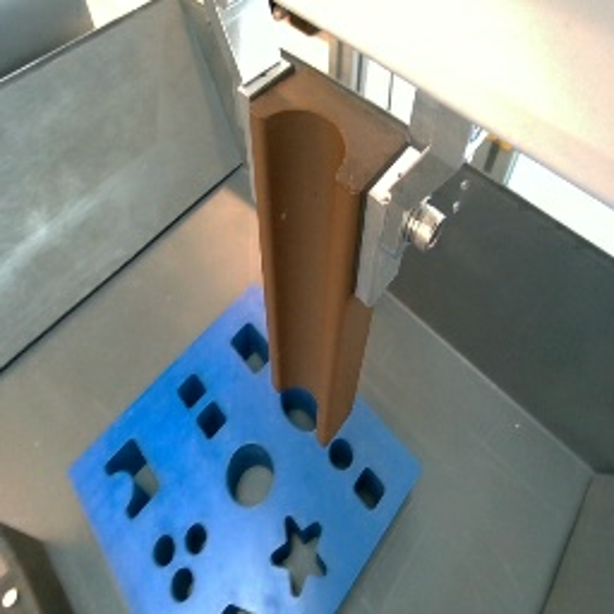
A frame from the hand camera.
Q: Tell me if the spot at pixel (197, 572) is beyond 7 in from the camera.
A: Yep.
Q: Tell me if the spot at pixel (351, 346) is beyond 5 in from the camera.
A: Yep.
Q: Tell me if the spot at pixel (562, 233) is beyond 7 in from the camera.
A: Yep.
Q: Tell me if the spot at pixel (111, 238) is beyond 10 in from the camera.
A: Yep.
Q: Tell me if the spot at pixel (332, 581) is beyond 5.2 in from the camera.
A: Yep.
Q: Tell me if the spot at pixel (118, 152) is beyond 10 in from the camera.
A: Yep.
